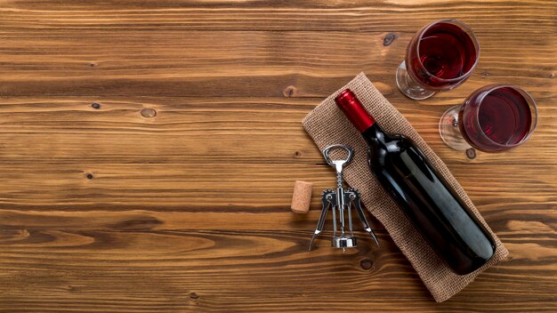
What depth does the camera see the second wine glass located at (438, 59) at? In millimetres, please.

788 mm

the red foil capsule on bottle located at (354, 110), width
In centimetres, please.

2.4 cm

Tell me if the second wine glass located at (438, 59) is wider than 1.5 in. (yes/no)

yes

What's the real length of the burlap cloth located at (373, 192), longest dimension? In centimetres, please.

32.5 cm

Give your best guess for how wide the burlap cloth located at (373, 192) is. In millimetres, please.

118 mm

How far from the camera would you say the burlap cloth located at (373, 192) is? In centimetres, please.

84.3 cm

